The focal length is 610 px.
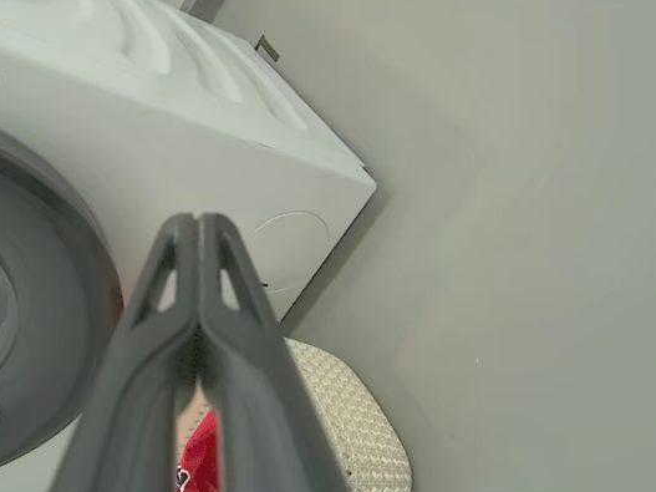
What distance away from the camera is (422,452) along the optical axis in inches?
22.51

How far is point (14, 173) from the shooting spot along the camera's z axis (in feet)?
1.185

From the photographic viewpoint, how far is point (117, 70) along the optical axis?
422mm

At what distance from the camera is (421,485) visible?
0.561 meters

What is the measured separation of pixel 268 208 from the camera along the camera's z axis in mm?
534

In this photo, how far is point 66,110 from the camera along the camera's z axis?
388mm

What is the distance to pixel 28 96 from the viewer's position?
1.215ft

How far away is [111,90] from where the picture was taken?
39.7 cm
